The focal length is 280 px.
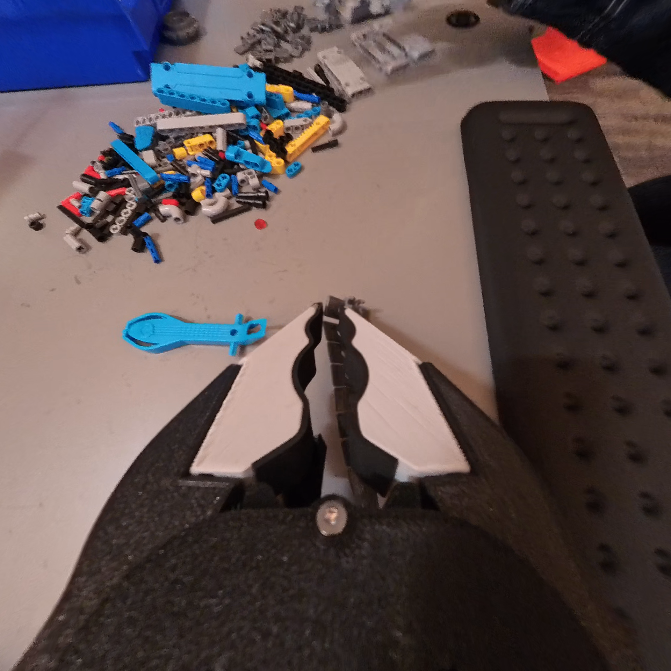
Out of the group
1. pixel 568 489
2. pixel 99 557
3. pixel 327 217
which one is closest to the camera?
pixel 99 557

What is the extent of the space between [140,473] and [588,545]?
173mm

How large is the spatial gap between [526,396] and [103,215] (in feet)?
1.042

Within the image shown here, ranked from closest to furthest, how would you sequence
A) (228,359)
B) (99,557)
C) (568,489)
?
(99,557), (568,489), (228,359)

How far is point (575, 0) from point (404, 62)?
5.04 inches

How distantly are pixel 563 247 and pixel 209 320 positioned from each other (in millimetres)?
229

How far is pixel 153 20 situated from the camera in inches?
10.61

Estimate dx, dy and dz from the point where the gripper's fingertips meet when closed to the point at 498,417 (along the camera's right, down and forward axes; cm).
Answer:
(9.2, 6.1, 0.6)

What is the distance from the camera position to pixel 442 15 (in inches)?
11.92

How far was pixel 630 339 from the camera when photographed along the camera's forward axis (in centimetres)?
15.1

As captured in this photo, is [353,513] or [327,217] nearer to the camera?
[353,513]

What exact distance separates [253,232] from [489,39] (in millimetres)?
318

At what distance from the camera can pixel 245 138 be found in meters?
0.236

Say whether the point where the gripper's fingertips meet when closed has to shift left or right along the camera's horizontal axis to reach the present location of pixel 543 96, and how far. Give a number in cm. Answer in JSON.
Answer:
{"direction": "right", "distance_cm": 18.5}

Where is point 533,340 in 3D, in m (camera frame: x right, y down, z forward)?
(0.109, 0.003, 0.154)

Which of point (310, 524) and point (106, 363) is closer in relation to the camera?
point (310, 524)

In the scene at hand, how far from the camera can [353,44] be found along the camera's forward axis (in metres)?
0.290

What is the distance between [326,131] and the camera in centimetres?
24.8

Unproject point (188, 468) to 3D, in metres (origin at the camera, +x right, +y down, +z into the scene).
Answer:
(-0.033, 0.030, 0.063)

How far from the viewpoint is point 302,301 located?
7.51 inches

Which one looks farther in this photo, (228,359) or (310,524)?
(228,359)

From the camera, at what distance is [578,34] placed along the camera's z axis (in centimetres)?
21.9

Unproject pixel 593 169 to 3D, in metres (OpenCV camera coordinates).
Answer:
(0.177, -0.114, 0.194)

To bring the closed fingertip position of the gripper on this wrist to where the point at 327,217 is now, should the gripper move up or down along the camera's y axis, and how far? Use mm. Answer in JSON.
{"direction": "up", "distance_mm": 76}

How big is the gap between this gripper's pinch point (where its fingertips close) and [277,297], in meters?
0.057

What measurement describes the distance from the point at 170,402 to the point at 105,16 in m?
0.327

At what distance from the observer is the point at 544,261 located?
6.70 inches
